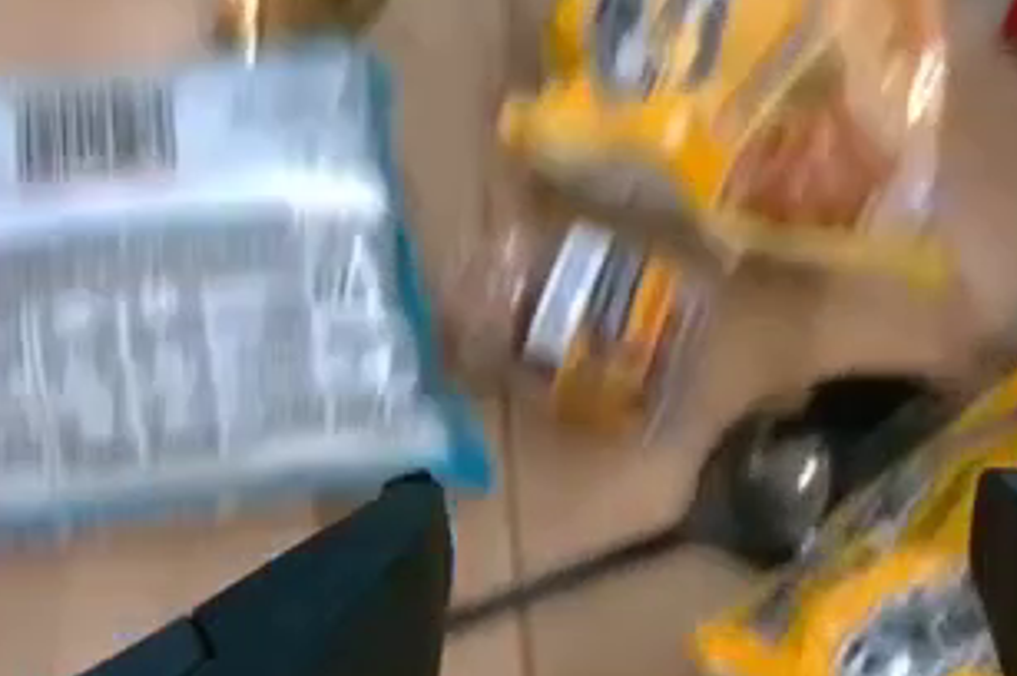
| the small spice jar located at (x=581, y=303) span across | 5.3 centimeters |
| range the small spice jar located at (x=581, y=303) to the packet located at (x=733, y=107) | 6.5 centimeters |
